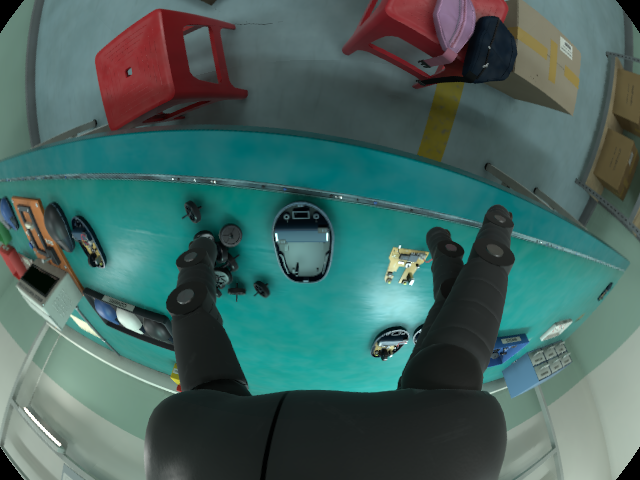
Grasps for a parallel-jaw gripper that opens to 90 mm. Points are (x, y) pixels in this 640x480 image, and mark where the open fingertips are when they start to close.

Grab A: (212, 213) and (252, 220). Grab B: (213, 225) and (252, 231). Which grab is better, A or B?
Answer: B

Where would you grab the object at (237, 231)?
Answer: [[214, 220], [251, 241]]

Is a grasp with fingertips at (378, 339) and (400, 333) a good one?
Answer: No

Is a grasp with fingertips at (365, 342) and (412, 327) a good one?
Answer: Yes

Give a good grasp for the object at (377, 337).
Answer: [[369, 337], [412, 333]]

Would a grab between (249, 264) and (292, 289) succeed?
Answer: No

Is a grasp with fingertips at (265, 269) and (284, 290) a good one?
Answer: No

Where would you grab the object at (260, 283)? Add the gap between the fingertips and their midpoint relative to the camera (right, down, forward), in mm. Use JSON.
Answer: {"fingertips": [[252, 274], [273, 294]], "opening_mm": 43, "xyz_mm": [-73, 58, 284]}

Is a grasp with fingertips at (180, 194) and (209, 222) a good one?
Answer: Yes

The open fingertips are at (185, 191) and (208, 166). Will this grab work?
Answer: No

